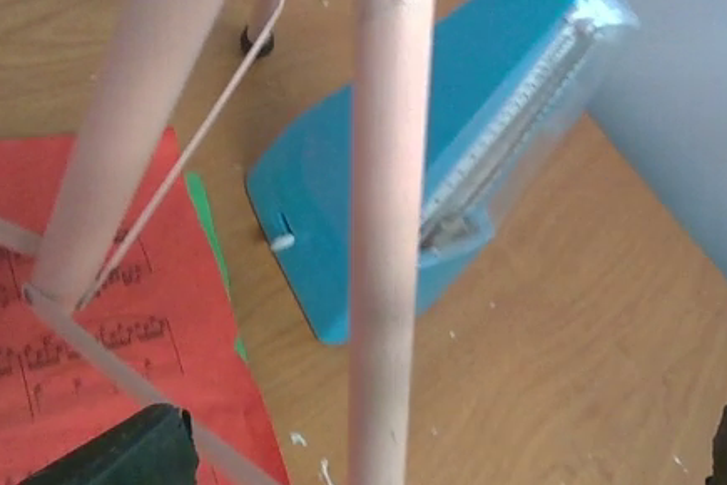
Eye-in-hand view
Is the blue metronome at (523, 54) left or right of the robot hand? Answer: right
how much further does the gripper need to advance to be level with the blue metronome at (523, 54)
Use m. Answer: around 0.17 m
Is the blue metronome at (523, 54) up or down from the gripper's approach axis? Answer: up
